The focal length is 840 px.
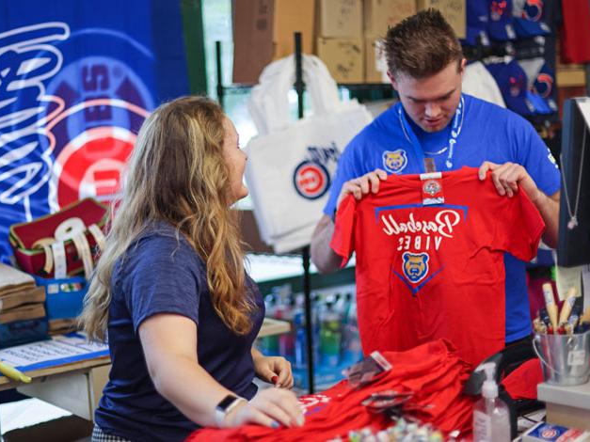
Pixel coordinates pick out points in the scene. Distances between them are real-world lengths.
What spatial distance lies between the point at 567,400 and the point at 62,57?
2.94m

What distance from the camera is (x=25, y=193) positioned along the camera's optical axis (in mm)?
3796

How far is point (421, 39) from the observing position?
8.16 feet

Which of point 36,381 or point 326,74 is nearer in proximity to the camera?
point 36,381

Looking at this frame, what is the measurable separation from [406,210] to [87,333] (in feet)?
3.34

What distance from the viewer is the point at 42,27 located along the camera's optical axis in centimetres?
381

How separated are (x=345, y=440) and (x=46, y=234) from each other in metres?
2.38

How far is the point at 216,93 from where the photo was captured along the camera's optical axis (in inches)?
171

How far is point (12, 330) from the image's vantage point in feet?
10.4

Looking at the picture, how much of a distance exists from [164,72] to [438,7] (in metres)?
1.60

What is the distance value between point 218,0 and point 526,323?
8.64ft

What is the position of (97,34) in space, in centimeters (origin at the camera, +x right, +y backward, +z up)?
(-94, -398, 89)

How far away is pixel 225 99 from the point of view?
4.47m

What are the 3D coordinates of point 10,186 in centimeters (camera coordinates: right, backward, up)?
(-127, -374, 15)

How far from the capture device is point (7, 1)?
3687 mm

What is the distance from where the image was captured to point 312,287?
206 inches

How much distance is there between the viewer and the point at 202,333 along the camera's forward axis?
1.79 m

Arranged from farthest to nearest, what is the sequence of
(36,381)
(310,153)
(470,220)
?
(310,153) → (36,381) → (470,220)

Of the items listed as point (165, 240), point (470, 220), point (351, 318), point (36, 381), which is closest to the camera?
point (165, 240)

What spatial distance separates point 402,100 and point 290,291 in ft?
8.25

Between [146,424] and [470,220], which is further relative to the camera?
[470,220]

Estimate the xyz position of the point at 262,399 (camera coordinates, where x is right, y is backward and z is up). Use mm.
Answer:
(-57, -1468, -311)

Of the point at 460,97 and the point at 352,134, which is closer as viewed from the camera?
the point at 460,97
